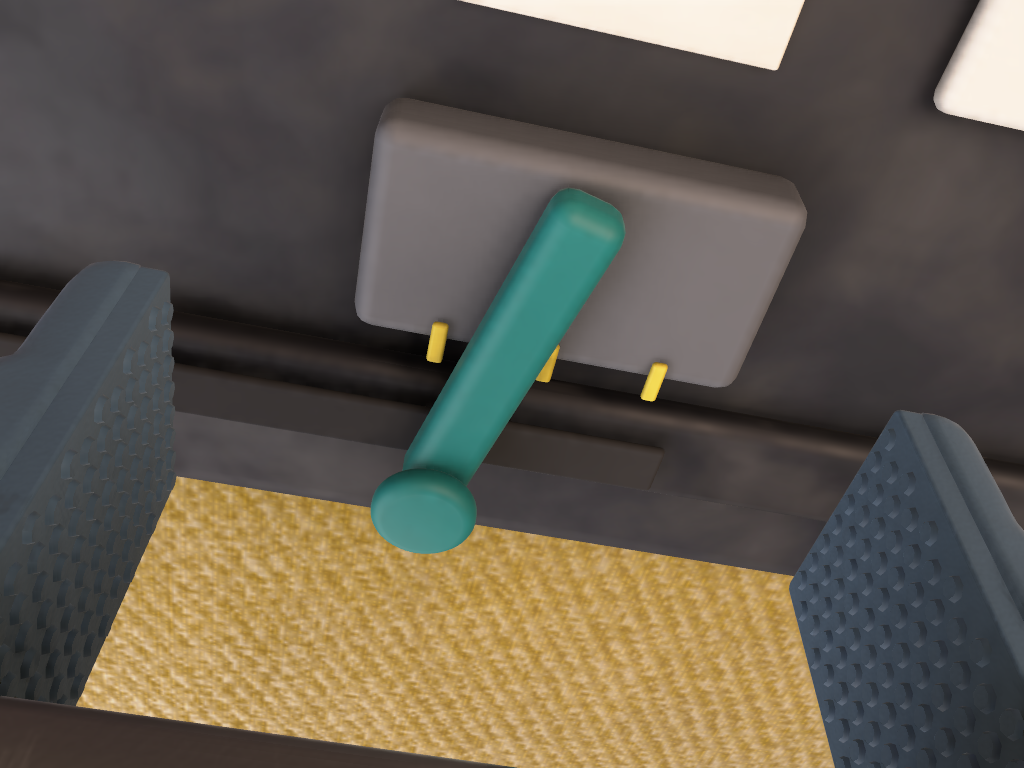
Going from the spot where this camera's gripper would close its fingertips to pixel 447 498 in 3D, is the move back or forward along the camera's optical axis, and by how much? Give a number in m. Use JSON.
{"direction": "forward", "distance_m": 0.108}

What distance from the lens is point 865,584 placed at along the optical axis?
0.123m

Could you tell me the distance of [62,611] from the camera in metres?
0.097

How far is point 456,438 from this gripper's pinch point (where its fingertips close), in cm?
10.6

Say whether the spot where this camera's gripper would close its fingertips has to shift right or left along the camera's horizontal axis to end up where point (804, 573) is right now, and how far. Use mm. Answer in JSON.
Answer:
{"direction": "right", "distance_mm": 44}

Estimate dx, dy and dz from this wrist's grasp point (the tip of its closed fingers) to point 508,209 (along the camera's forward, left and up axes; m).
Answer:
(0.079, 0.002, 0.048)

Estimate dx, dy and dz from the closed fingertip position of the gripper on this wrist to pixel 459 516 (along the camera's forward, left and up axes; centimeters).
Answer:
(11.1, 1.4, -2.6)

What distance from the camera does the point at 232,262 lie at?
0.244 m

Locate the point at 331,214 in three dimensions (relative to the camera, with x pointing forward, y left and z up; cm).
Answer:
(23.5, 4.5, 4.3)

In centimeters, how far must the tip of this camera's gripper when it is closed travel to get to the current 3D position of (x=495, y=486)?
16.3

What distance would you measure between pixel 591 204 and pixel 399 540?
0.105m

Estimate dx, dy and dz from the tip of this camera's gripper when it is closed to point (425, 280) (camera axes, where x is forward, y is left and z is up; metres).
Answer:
(0.091, 0.021, 0.034)

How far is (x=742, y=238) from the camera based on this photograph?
8.39 inches

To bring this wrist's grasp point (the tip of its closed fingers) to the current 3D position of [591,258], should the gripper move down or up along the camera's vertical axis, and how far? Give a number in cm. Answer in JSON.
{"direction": "up", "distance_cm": 3.6}

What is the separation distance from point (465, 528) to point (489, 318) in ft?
0.197

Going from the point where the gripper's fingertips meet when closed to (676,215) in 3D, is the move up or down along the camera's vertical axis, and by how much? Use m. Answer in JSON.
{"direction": "up", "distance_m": 0.047}

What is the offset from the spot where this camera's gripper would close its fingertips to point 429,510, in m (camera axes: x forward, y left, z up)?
(0.110, 0.022, -0.024)

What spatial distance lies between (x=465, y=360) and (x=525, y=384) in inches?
0.62

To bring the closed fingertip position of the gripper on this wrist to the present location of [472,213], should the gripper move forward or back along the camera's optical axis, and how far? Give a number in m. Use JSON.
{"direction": "forward", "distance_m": 0.080}

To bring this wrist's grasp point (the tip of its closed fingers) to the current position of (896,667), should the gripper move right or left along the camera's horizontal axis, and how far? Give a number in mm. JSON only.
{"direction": "right", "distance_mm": 46}
